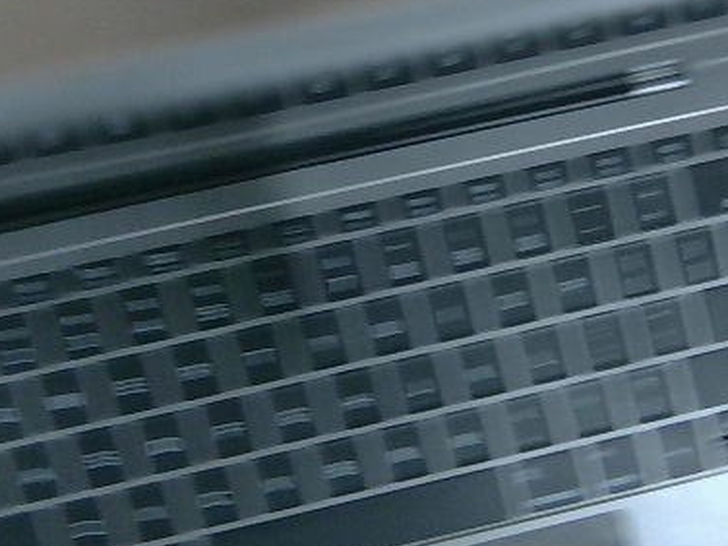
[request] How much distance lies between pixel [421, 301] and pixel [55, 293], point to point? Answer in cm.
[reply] 10.9 cm.
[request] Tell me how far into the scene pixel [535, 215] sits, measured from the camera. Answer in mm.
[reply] 271 mm.
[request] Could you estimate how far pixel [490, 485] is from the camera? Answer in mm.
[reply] 279 mm.
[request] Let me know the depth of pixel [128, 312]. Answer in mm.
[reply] 272 mm.
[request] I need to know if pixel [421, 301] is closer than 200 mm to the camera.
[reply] No.
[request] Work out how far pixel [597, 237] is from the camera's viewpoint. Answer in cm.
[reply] 27.2 cm.
